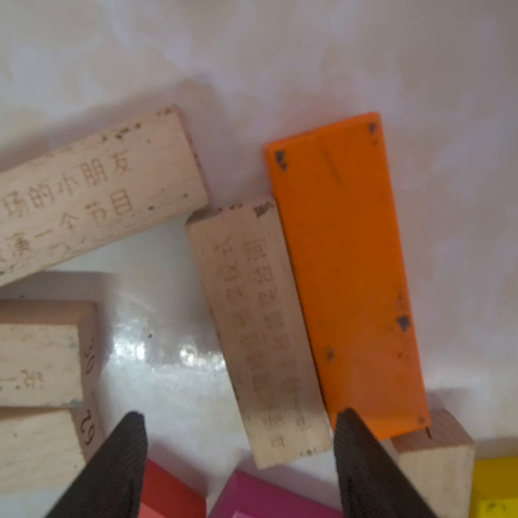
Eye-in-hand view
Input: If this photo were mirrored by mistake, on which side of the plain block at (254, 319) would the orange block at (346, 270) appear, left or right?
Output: left
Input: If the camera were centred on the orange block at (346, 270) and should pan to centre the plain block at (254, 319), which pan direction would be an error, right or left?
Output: right
